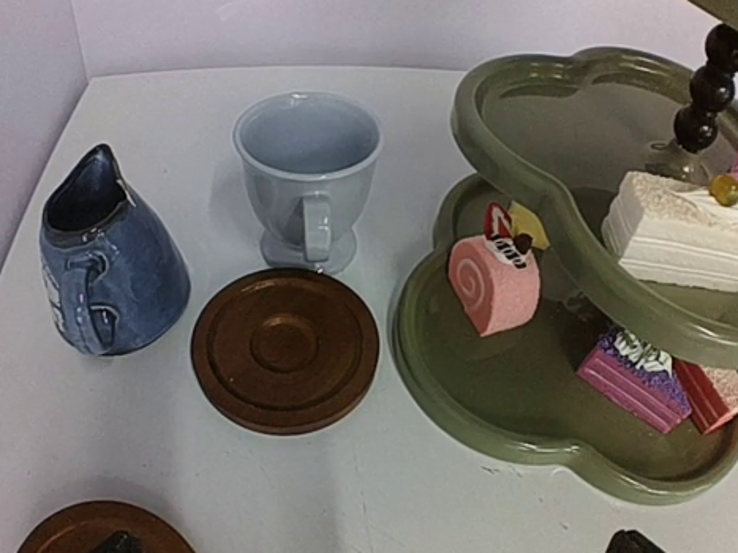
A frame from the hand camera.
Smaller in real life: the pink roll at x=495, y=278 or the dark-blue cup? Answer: pink roll
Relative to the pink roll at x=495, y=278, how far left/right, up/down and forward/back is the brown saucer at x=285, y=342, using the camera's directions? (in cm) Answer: 12.2 left, 3.7 down, 0.0 forward
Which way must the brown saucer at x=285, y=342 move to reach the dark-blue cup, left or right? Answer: left
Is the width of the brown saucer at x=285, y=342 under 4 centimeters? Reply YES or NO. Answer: NO
